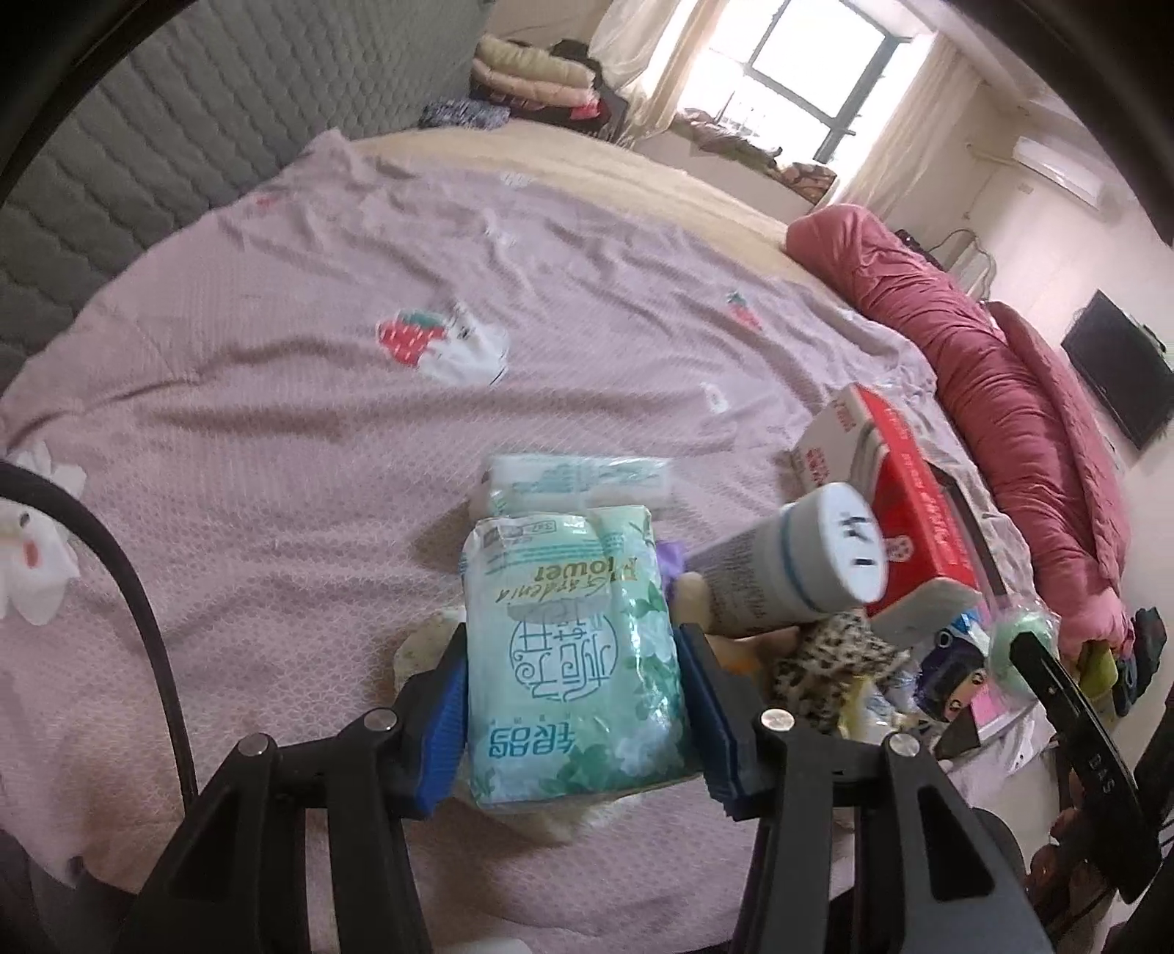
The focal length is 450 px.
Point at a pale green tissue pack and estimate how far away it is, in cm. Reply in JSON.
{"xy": [566, 588], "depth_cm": 10.4}
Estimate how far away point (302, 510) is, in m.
0.165
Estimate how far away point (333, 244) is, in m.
0.292
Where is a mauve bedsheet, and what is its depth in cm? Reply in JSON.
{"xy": [295, 412], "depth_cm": 18.5}
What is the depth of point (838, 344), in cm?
59.0
